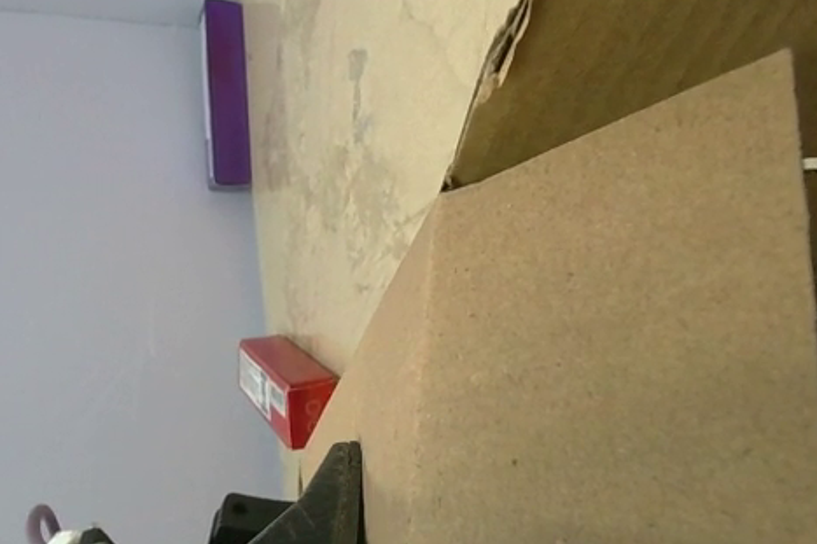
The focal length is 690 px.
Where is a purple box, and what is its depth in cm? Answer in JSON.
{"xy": [223, 16], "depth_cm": 70.4}
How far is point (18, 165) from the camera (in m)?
0.70
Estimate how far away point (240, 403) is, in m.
0.75
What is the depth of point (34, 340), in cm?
69.1
